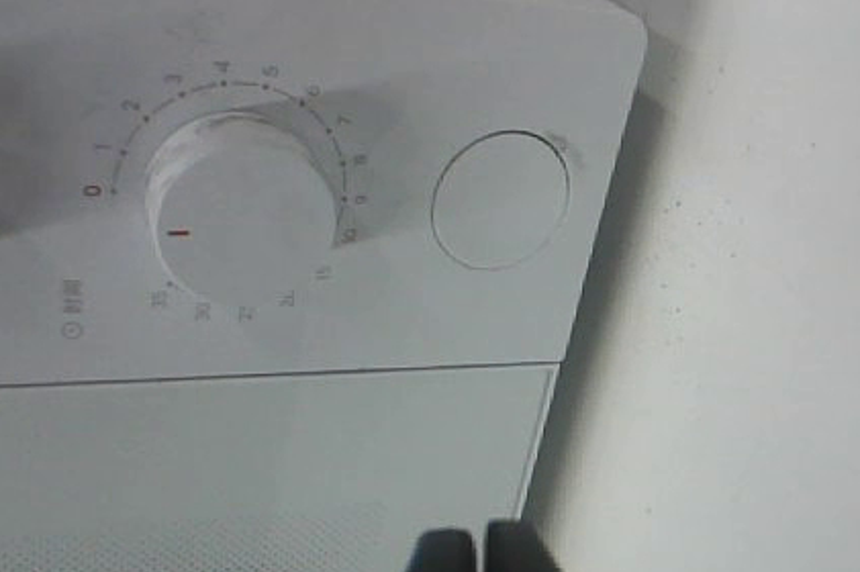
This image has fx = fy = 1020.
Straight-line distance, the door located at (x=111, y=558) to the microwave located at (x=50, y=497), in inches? 1 inch
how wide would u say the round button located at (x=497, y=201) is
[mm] 34 millimeters
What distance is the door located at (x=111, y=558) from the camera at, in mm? 242 millimeters
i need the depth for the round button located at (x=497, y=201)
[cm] 24 centimeters
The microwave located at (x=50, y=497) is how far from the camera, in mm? 229 millimeters
